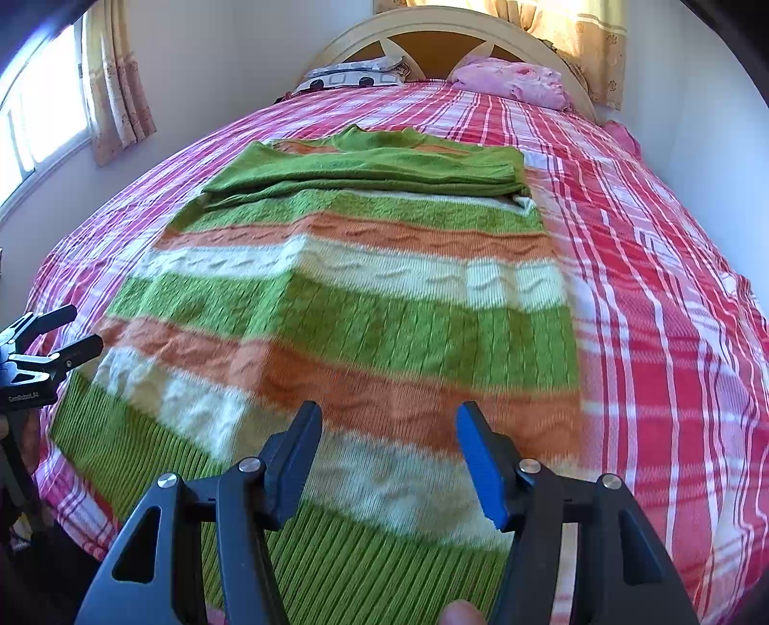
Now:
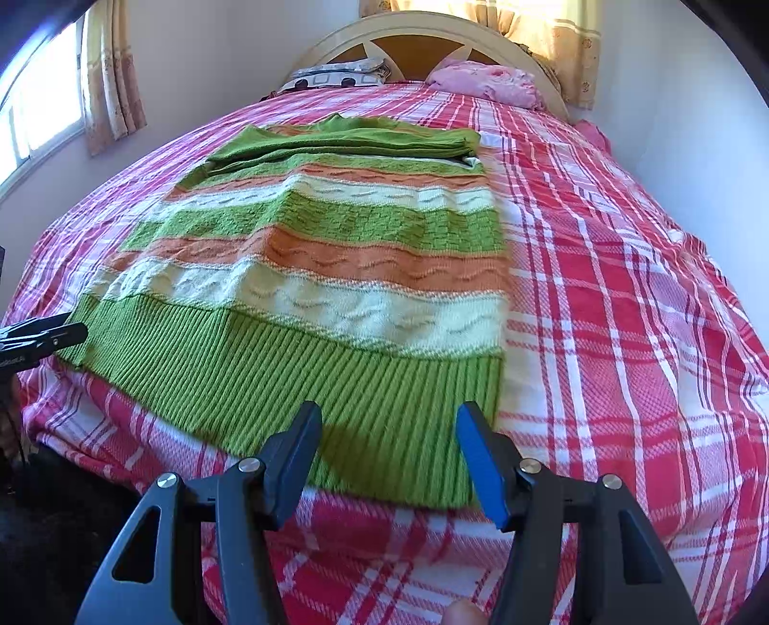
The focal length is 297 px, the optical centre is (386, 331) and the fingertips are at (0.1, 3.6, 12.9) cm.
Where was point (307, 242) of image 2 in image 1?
[318, 368]
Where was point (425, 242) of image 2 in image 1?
[479, 371]
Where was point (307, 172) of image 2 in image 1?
[316, 230]
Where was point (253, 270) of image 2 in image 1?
[249, 419]
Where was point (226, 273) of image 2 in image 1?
[219, 400]
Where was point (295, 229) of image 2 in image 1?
[299, 345]
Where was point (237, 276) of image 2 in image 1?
[230, 423]
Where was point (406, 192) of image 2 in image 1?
[449, 269]
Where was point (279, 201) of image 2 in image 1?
[278, 289]
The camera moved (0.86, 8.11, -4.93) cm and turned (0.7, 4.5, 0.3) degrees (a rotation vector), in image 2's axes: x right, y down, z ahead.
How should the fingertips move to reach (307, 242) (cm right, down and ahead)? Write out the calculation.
In image 1: (318, 368)
Lens distortion: small
Without the rotation = (318, 368) rotated by (-0.7, -4.5, -0.3) degrees = (293, 373)
Parallax in y = 373 - 242 = 131 px
Pixels from centre = 373 - 331 = 42 px
Depth = (focal length × move down - pixels from centre × move ahead) / parallax = (297 × 8.11 - 42 × (-4.93)) / 131 = (2408.67 - (-207.06)) / 131 = 2615.73 / 131 = 20.0 cm
Right of the camera ≈ -5.6 cm
Down from the camera ≈ -6.3 cm
From the fingertips = (right, down, depth) - fingertips = (-5.6, -6.3, 20.0) - (0.1, 3.6, 12.9) = (-5.7, -9.9, 7.1) cm
Between the fingers? no
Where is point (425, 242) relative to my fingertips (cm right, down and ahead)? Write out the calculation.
In image 1: (479, 371)
Lens distortion: small
Without the rotation = (479, 371) rotated by (-0.7, -4.5, -0.3) degrees = (454, 373)
Parallax in y = 373 - 242 = 131 px
Pixels from centre = 373 - 331 = 42 px
Depth = (focal length × move down - pixels from centre × move ahead) / parallax = (297 × 8.11 - 42 × (-4.93)) / 131 = (2408.67 - (-207.06)) / 131 = 2615.73 / 131 = 20.0 cm
Right of the camera ≈ 2.7 cm
Down from the camera ≈ -6.3 cm
From the fingertips = (right, down, depth) - fingertips = (2.7, -6.3, 20.0) - (0.1, 3.6, 12.9) = (2.6, -9.9, 7.1) cm
Between the fingers? no
